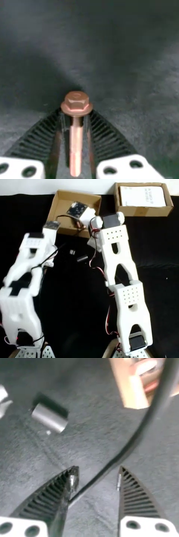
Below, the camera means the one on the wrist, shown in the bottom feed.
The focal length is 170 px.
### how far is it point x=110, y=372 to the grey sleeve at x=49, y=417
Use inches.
3.7 inches

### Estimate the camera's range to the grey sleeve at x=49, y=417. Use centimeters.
19.0 centimeters

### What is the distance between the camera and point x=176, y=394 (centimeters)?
23.3 centimeters

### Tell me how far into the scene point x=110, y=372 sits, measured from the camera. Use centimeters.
20.7 centimeters

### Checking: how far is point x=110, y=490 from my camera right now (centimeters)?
24.7 centimeters

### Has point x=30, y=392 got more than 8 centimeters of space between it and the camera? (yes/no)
Yes

